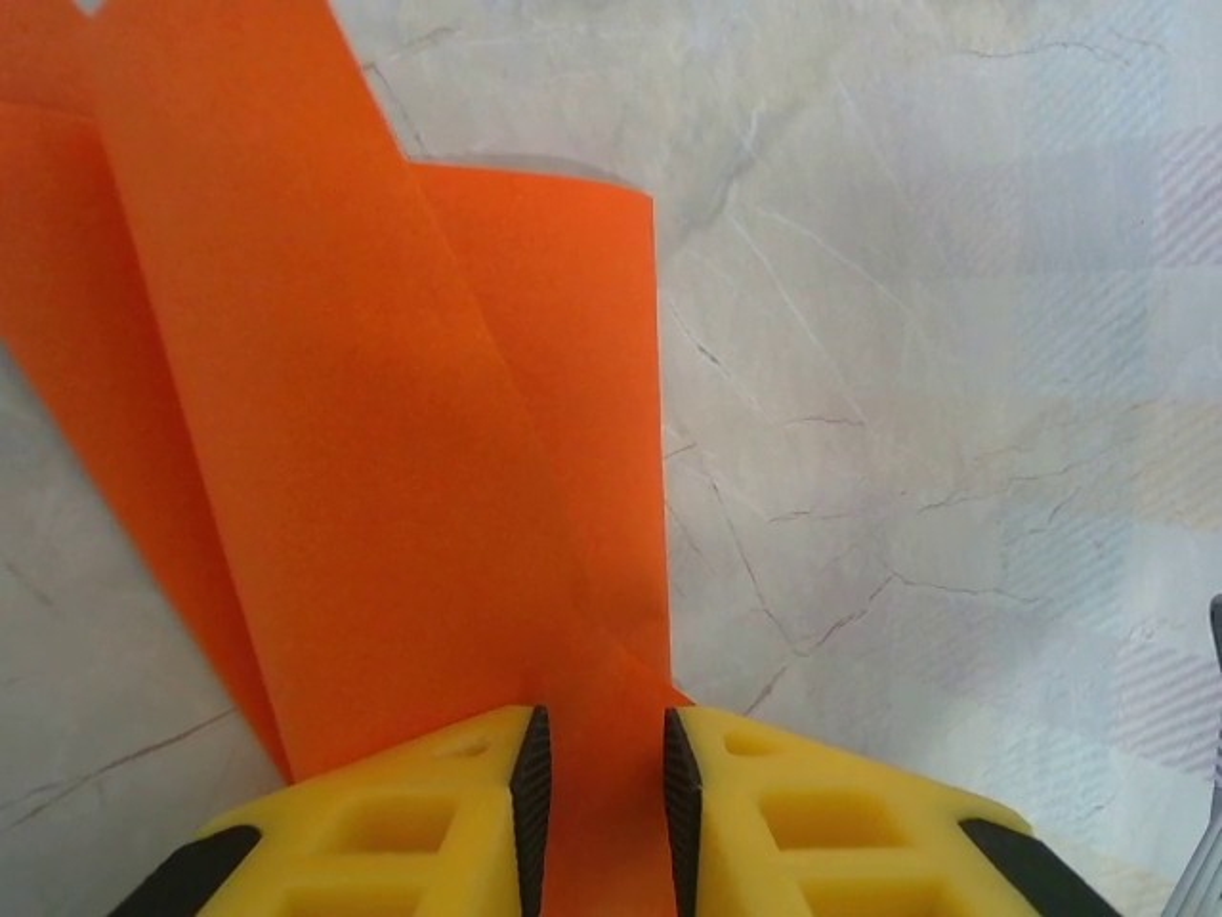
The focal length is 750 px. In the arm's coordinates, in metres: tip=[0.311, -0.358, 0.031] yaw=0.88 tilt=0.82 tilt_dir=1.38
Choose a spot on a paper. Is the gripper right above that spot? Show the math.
Paper: pixel (382, 421)
Spot straight below the gripper: (569, 726)
Offset right in the image: about -0.024 m
Offset up in the image: about 0.040 m
Image right, in the arm's axes = (cos(yaw), sin(yaw)) = (cos(0.88), sin(0.88)) = (0.637, 0.771)
Image up, in the arm's axes = (-sin(yaw), cos(yaw)) = (-0.771, 0.637)
Move = offset right * image right + offset up * image up = -0.024 * (0.637, 0.771) + 0.040 * (-0.771, 0.637) = (-0.046, 0.007) m
Goal = tip + move = (0.311, -0.358) + (-0.046, 0.007) = (0.265, -0.351) m
Length of the move = sqrt((-0.046)^2 + 0.007^2) = 0.047 m
Lined up (within 0.02 m)? 0.047 >= 0.02, so no
